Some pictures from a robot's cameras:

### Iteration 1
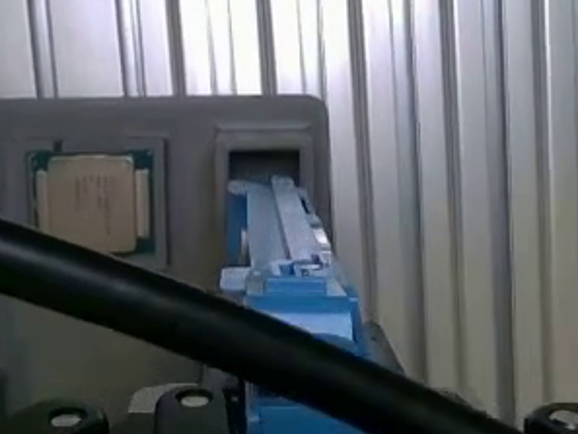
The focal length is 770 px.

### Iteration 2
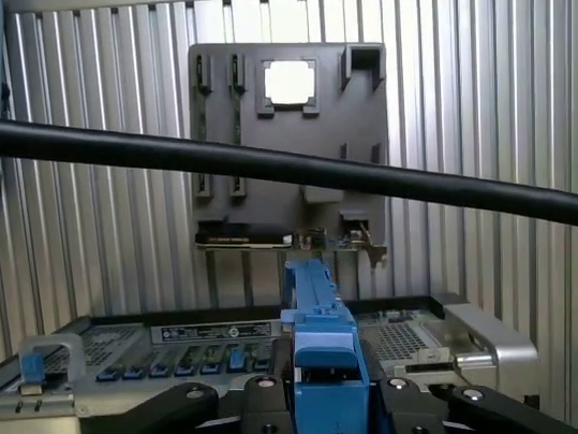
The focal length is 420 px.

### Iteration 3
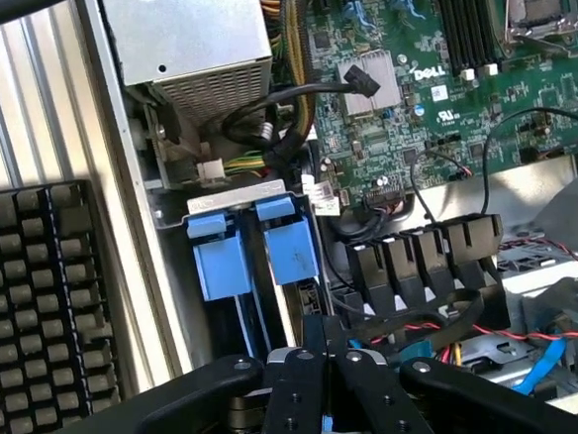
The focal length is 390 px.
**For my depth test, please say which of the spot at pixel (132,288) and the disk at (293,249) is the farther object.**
the spot at pixel (132,288)

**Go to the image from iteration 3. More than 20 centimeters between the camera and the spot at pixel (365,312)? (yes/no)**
yes

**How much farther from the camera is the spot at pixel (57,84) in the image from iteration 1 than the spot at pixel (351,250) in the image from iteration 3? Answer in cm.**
7.0 centimeters

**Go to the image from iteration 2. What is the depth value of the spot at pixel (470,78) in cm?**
45.5 centimeters

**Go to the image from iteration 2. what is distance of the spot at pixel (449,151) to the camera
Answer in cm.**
45.9 centimeters

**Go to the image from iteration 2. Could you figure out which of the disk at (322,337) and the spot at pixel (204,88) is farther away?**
the spot at pixel (204,88)

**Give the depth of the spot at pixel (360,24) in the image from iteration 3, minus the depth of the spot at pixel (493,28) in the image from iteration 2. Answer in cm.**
-14.4 centimeters

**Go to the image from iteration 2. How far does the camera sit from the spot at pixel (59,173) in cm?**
46.0 centimeters

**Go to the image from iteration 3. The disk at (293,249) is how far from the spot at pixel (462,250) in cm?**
13.4 centimeters

